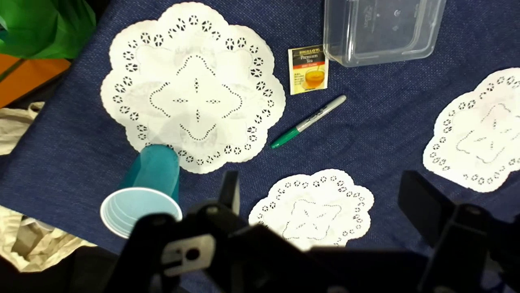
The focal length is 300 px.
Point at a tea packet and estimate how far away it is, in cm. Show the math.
Pixel: (309, 70)
Opposite edges: (305, 47), (311, 91)
Span in pixels = √((311 - 305)² + (91 - 47)²) = 44 px
Real span ≈ 6.1 cm
Depth = focal length × real span / span in pixels = 300 × 6.1 / 44 = 41.6 cm
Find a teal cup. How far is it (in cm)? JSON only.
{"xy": [151, 181], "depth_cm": 36.8}
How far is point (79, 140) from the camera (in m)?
0.44
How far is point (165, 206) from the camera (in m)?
0.38
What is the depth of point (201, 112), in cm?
42.6
